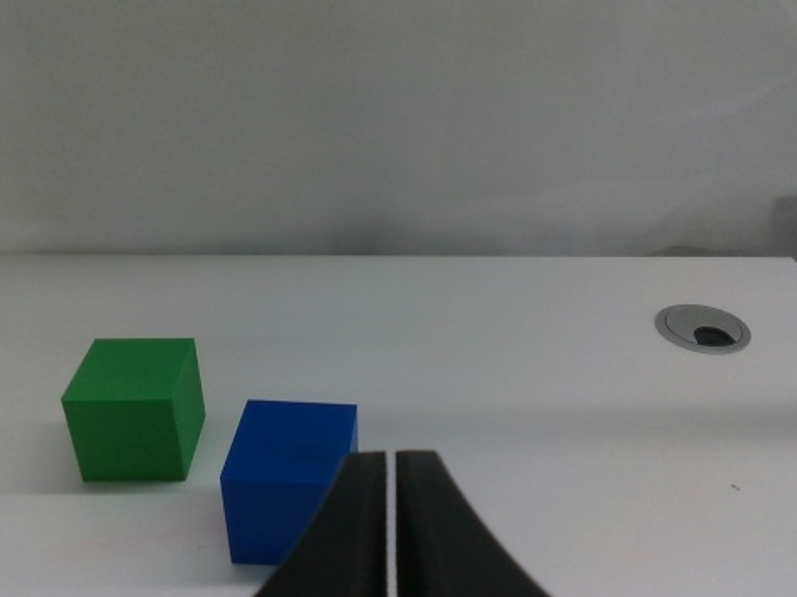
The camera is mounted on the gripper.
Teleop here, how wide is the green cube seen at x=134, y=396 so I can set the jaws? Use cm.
~7.0 centimetres.

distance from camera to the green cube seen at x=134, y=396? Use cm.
~34.6 centimetres.

